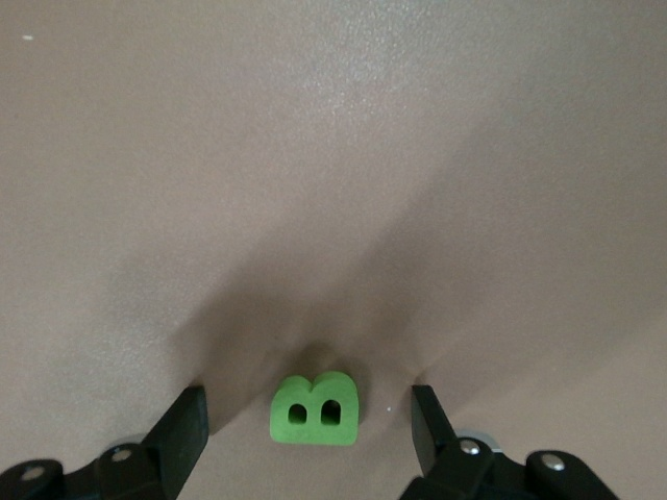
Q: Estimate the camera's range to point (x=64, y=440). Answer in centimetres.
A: 15.1 centimetres, roughly.
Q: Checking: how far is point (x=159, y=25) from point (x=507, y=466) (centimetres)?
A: Straight line: 16.7 centimetres.
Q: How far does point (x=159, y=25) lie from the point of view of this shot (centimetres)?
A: Roughly 12.9 centimetres from the viewpoint.
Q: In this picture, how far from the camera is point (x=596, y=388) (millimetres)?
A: It's about 151 millimetres away.
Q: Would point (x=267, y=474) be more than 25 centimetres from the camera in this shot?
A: no
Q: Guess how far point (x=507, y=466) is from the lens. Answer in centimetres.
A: 10.6 centimetres from the camera.
